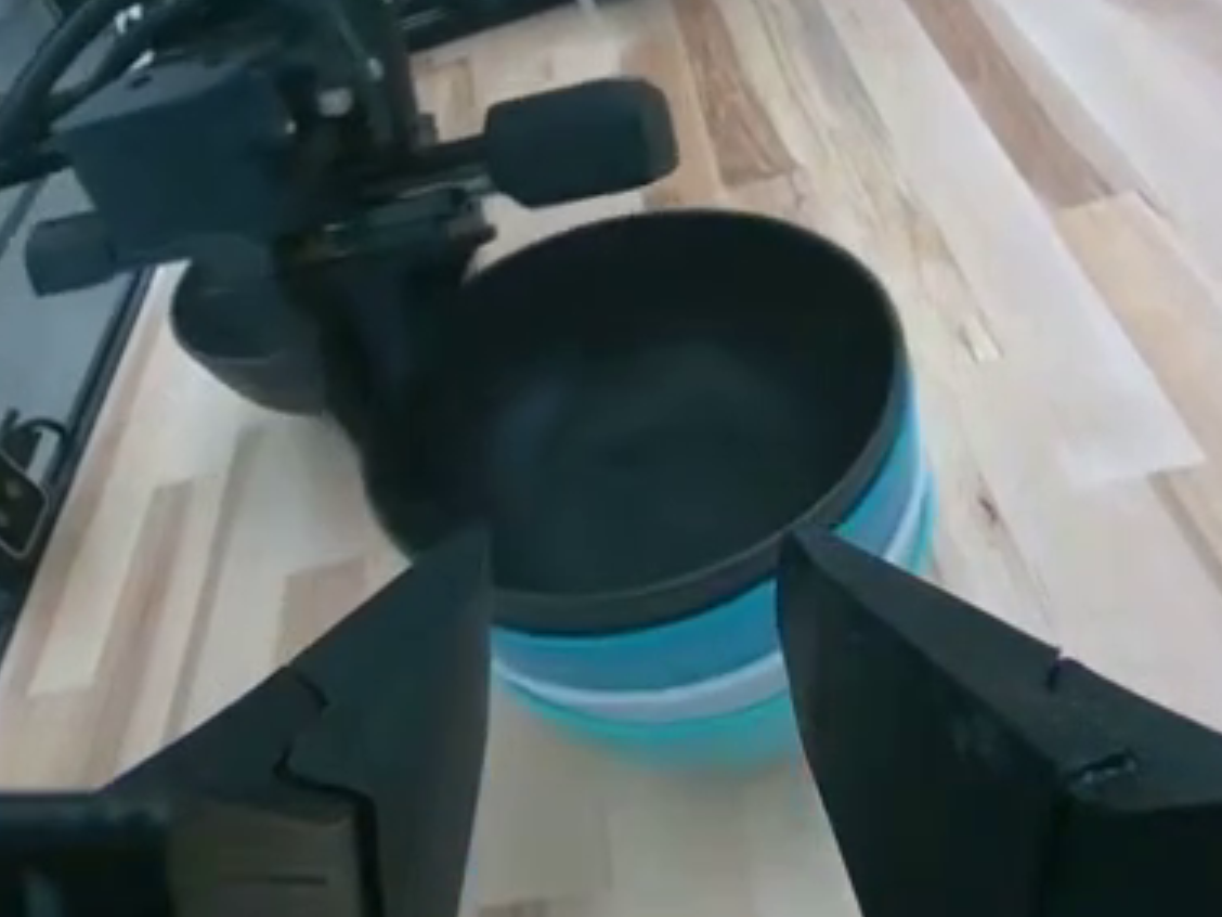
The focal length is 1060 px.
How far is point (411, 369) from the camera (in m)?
0.32
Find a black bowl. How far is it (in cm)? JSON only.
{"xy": [677, 430], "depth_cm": 35.4}
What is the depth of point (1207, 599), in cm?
32.4
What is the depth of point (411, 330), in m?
0.32
